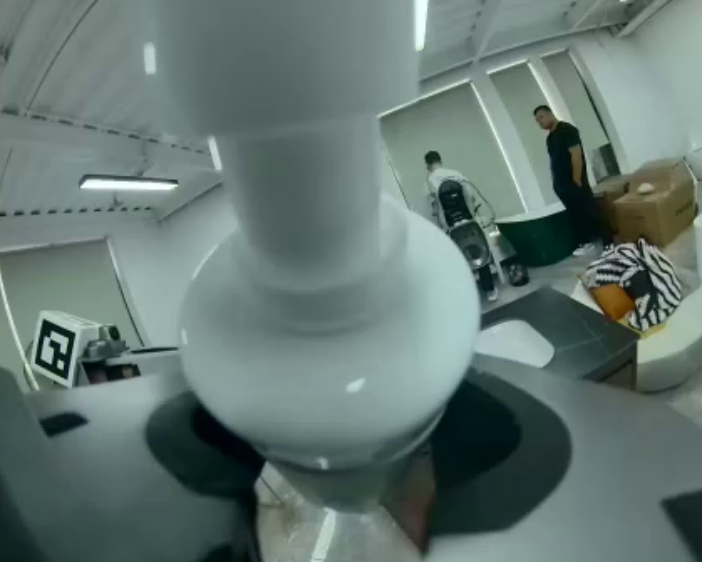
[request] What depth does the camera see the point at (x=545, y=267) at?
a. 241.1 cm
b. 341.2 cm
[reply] a.
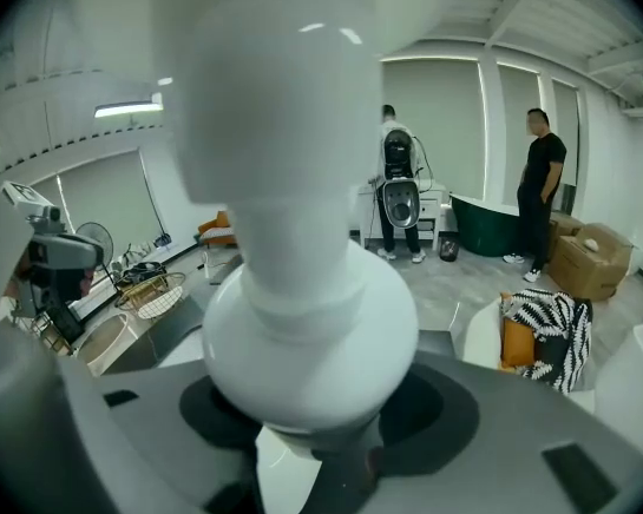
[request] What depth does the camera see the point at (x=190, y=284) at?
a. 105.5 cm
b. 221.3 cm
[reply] b.
